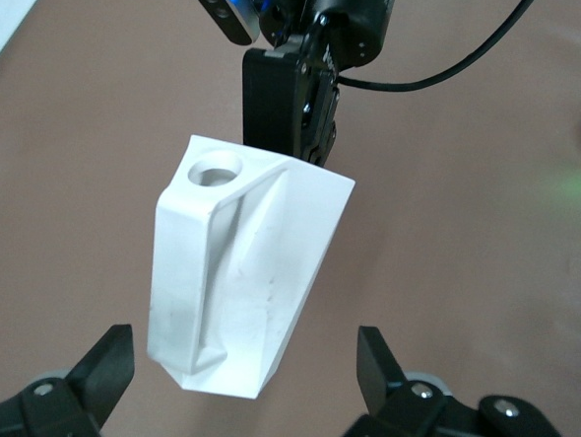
**Question:** Figure out the three-component gripper-frame offset to the cup near 237,280.
**Answer:** Left 0.5 cm, up 2.2 cm, forward 2.6 cm.

